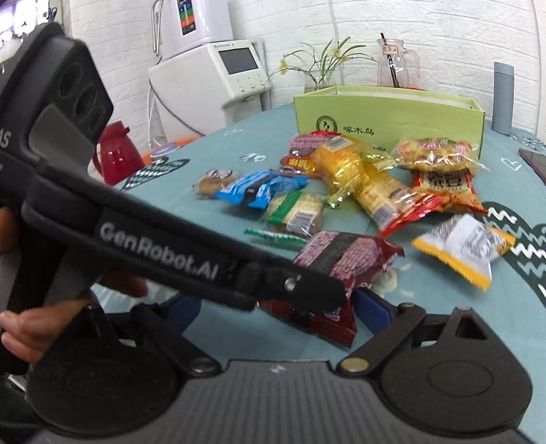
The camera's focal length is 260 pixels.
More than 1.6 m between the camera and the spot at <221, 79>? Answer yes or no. no
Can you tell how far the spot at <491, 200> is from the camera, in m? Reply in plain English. Measured from the camera, the spot at <491, 200> is 0.225 m away.
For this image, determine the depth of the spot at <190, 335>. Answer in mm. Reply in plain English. Looking through the camera, the spot at <190, 335> is about 162 mm away.
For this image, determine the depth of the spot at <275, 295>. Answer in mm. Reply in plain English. The spot at <275, 295> lies at roughly 86 mm from the camera.
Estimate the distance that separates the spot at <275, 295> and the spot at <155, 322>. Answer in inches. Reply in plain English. The estimated distance from the spot at <155, 322> to the spot at <275, 295> is 1.6 in.
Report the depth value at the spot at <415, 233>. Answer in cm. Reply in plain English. The distance between the lens and the spot at <415, 233> is 20.8 cm.
